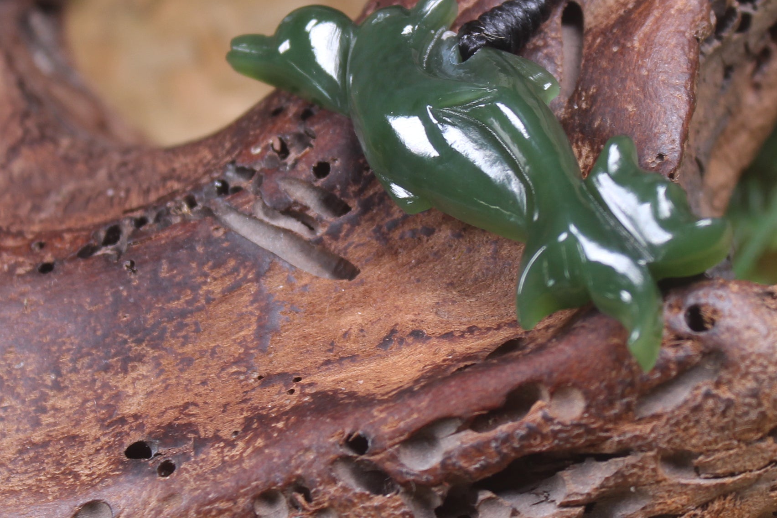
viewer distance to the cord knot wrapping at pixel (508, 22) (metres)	0.11
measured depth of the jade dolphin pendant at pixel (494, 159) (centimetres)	10
